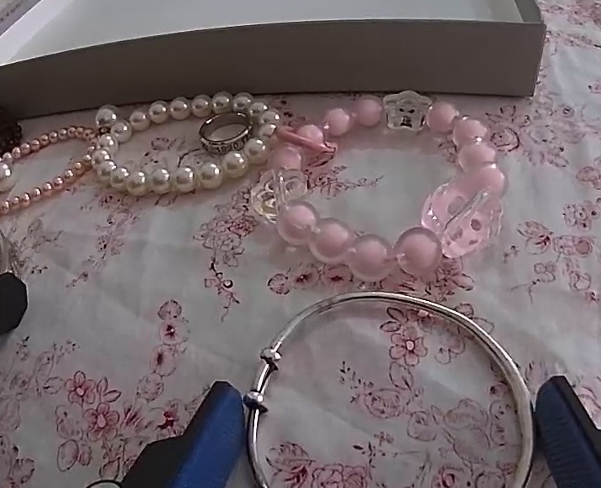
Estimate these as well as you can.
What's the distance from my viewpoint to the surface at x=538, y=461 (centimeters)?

10.3 cm.

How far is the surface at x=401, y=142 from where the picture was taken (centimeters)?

18.3 cm.

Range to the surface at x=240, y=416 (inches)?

4.5 in.

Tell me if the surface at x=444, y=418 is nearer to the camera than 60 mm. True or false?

False.

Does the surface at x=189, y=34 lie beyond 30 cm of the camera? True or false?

False.

